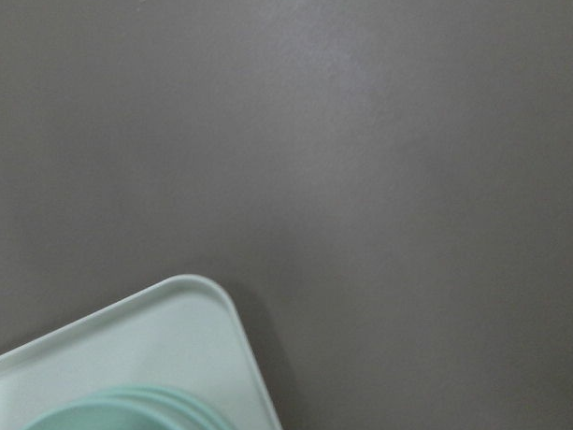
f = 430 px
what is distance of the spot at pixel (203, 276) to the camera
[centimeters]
27.8

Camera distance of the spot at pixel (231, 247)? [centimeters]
28.1

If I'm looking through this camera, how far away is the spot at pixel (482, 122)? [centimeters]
28.0

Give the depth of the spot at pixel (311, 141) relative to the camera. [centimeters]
28.9

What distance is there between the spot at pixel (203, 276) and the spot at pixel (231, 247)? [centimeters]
2.6

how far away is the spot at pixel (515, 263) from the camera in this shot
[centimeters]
26.3

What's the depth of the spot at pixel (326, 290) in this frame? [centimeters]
27.0

